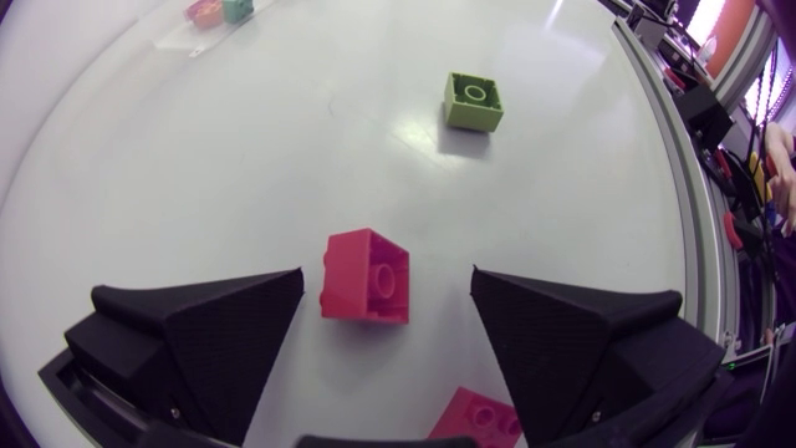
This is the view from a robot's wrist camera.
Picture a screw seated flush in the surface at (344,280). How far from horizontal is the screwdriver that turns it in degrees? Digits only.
64
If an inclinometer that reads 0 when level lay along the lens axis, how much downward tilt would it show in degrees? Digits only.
66
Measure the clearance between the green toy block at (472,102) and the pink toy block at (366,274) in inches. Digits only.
3.5
